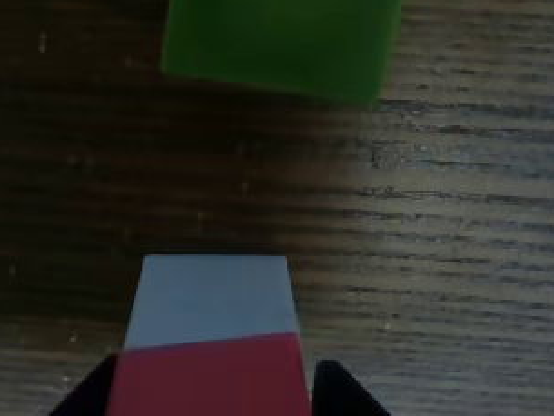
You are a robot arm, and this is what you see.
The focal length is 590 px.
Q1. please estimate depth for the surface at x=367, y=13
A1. 6.2 centimeters

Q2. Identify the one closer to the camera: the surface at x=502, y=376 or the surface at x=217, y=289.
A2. The surface at x=217, y=289

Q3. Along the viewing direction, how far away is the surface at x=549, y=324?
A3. 11.9 centimeters

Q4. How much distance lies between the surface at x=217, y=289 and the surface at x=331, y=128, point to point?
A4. 3.2 centimeters

